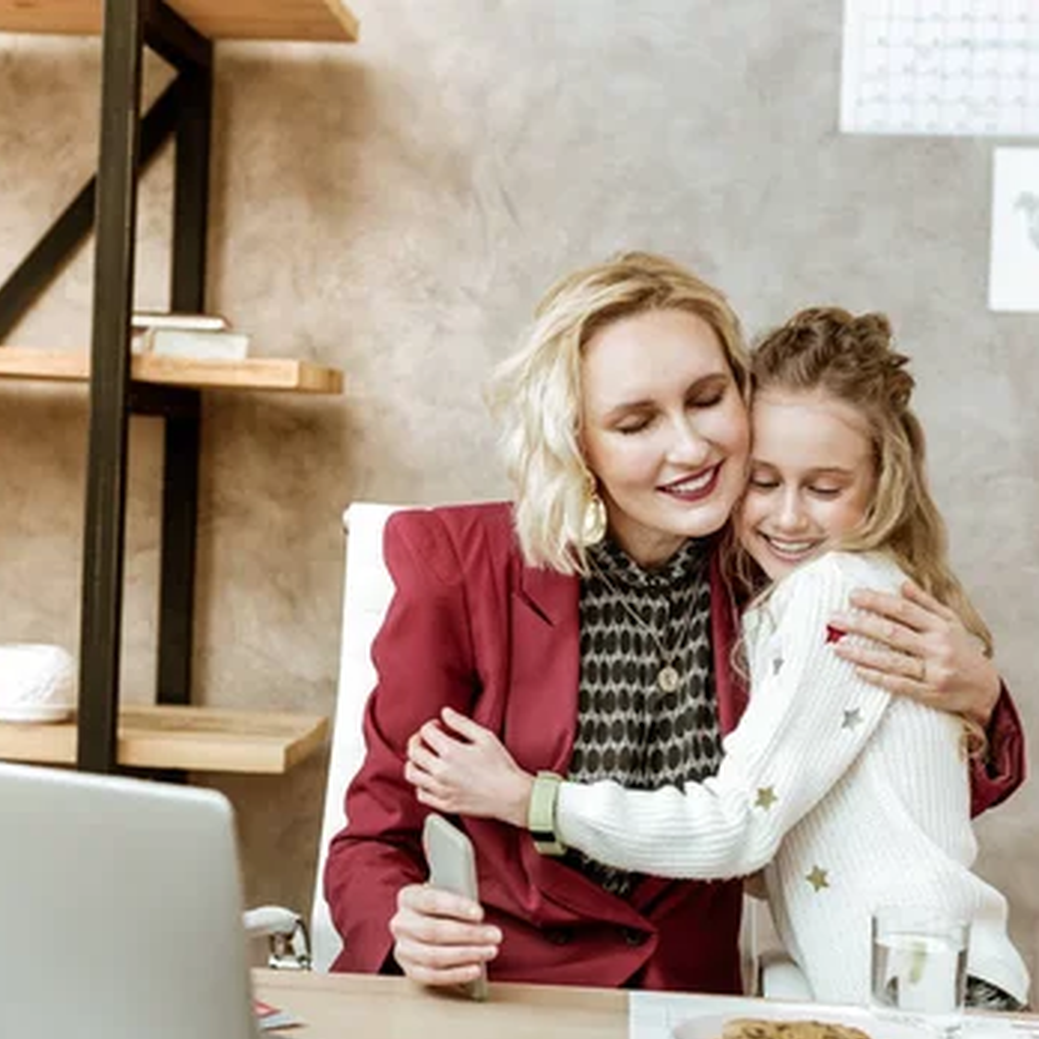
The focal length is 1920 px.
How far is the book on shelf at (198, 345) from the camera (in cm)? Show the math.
Edge pixels: (133, 344), (249, 347)
Physical size ≈ 15.1 cm
Size in pixels = √((249 - 133)² + (347 - 344)²) = 116 px
Distance = focal length × physical size / size in pixels = 1920 × 15.1 / 116 = 249.9 cm
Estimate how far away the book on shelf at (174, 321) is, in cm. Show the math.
Edge pixels: (130, 321), (228, 323)
Physical size ≈ 12.7 cm
Size in pixels = √((228 - 130)² + (323 - 321)²) = 98 px
Distance = focal length × physical size / size in pixels = 1920 × 12.7 / 98 = 248.8 cm
